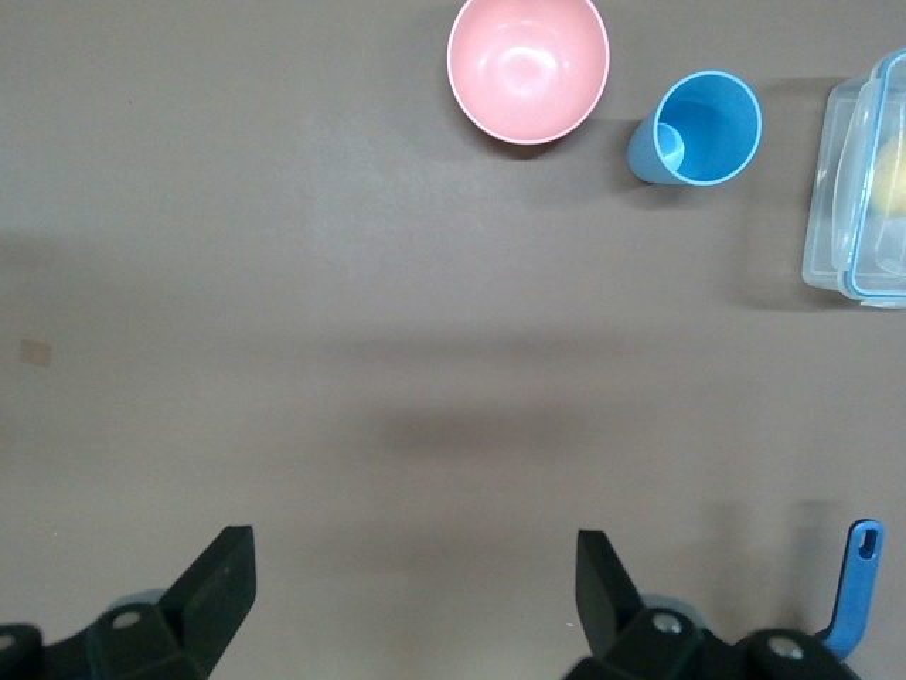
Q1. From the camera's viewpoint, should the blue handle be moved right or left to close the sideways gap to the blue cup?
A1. left

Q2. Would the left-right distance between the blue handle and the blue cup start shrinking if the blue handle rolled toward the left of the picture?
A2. yes

